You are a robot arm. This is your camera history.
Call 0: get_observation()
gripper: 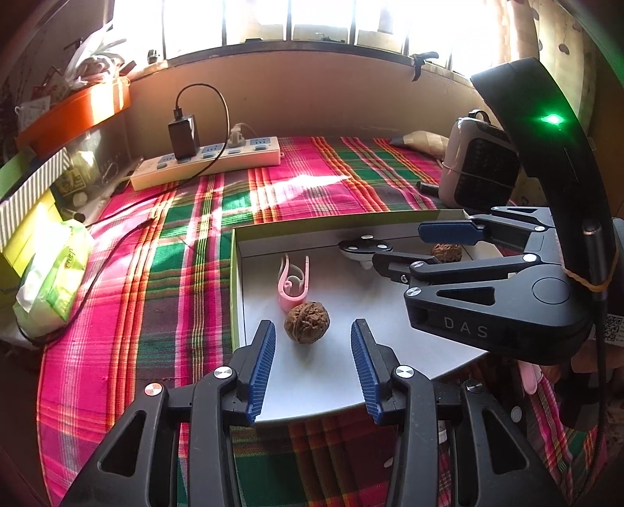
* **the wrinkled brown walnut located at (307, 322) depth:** 145mm
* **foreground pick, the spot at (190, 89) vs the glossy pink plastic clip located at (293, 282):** the glossy pink plastic clip located at (293, 282)
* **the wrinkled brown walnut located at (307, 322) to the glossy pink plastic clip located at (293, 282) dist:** 43mm
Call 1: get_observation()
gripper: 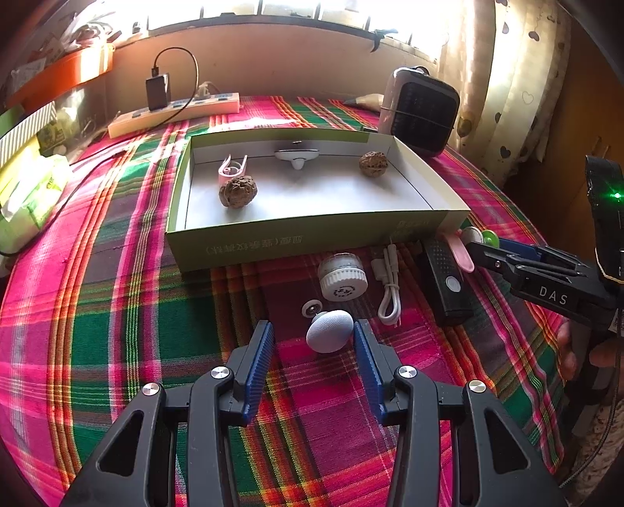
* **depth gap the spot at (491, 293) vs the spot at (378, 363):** 90mm
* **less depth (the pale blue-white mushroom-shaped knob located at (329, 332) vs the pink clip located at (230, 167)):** the pale blue-white mushroom-shaped knob
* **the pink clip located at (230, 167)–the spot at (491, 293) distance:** 263mm
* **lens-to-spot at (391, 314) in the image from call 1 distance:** 135mm
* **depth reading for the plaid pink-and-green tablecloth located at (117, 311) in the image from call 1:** 114mm
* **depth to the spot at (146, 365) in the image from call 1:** 101mm
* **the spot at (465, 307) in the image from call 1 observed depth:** 131mm
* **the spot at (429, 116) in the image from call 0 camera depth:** 486mm
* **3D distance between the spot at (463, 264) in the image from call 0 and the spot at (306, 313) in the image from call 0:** 96mm
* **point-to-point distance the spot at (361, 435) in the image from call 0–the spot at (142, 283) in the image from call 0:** 218mm
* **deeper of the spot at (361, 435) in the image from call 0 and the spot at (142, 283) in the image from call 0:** the spot at (142, 283) in the image from call 0
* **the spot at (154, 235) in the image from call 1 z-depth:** 155mm
